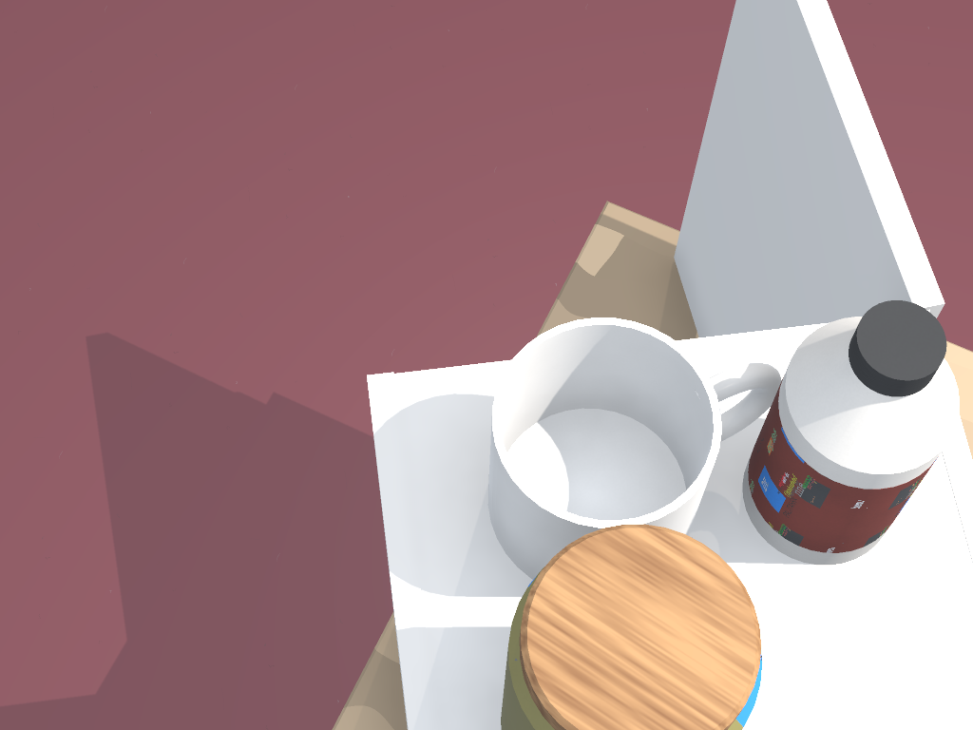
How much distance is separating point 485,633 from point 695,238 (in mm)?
476

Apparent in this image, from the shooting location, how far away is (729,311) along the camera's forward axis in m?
1.016

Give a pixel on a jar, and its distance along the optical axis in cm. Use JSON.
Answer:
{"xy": [633, 638], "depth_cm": 51.7}

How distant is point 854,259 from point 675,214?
1167mm

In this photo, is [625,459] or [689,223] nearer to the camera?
[625,459]

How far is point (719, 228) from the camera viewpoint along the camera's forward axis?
1.001 metres

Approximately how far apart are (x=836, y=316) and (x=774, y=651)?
228 millimetres

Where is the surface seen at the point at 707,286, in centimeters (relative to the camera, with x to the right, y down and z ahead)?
(14.2, -5.0, 105.7)

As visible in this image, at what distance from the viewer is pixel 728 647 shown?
1.695ft

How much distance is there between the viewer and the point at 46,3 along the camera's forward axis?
6.736 feet

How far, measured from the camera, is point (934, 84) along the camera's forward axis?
202.3 centimetres

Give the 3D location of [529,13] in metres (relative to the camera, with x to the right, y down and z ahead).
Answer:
(0.054, -0.439, 2.059)

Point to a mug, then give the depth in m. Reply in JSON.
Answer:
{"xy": [607, 434], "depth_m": 0.681}

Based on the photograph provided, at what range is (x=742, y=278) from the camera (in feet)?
3.191

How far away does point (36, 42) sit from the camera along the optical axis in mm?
2027

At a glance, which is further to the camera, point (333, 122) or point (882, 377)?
point (333, 122)

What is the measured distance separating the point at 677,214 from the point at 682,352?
4.406 ft

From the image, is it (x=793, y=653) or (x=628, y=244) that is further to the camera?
(x=628, y=244)

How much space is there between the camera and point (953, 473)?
680 millimetres
